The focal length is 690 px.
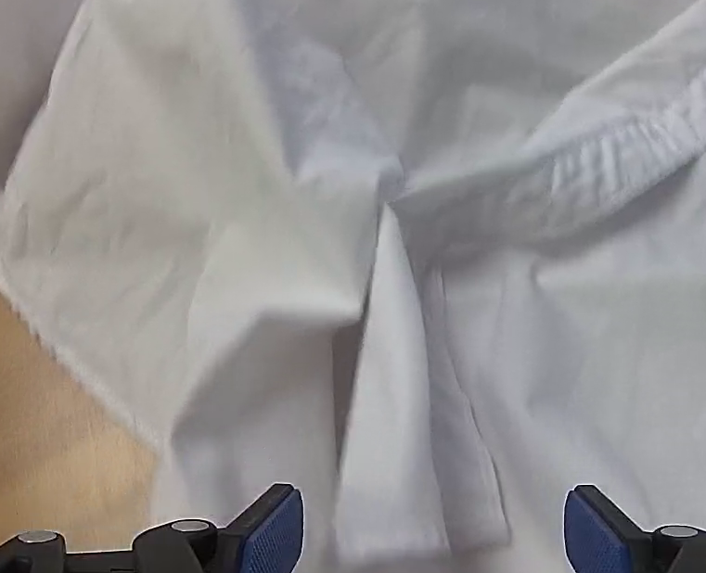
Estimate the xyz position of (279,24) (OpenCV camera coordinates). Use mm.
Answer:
(-31, -105, 265)

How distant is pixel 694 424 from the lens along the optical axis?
0.680ft

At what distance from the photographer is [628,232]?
245 mm

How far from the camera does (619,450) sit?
0.204m

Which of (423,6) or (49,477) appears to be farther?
(423,6)

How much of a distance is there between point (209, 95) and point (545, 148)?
129 millimetres

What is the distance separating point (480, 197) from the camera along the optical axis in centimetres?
24.6

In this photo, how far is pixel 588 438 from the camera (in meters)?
0.207

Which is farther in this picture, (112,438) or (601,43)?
(601,43)

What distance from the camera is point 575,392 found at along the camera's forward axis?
0.704 ft

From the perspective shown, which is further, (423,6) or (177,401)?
(423,6)

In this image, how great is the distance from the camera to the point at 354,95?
26.7 cm

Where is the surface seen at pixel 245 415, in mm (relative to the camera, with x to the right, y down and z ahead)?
(-33, 38, 205)

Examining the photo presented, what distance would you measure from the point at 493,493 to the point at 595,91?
0.179m

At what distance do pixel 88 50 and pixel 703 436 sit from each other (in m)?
0.272

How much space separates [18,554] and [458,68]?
0.814 ft

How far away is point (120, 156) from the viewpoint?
0.845 feet

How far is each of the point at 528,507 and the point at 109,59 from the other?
0.742 ft

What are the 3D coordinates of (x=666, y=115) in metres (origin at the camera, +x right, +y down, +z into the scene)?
(0.133, -0.076, 0.272)

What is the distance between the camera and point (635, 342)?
8.76 inches

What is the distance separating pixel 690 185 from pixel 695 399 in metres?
0.094
